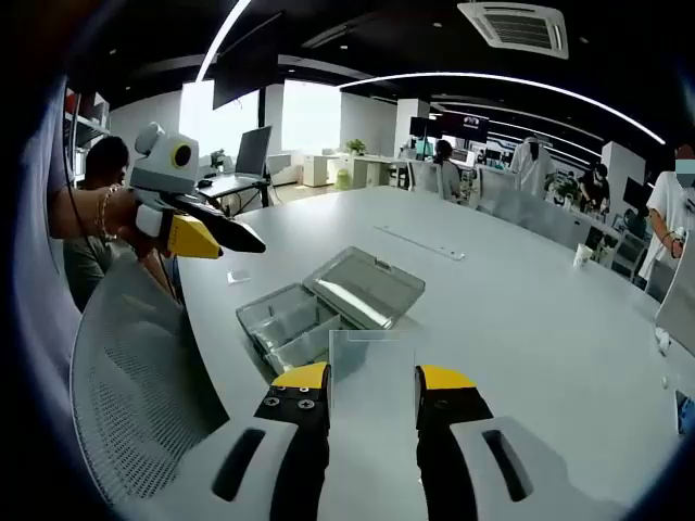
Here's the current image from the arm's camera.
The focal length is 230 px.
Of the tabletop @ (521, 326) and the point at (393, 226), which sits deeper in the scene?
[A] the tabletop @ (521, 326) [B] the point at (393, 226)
B
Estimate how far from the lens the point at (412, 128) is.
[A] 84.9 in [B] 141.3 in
B
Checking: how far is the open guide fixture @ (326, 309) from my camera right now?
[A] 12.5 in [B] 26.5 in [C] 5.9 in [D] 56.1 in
A
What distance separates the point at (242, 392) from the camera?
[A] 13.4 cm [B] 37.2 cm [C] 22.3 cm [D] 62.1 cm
C
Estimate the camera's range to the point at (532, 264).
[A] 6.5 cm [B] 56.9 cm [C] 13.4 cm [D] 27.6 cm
B
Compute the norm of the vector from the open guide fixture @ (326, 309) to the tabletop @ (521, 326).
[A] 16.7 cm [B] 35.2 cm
B
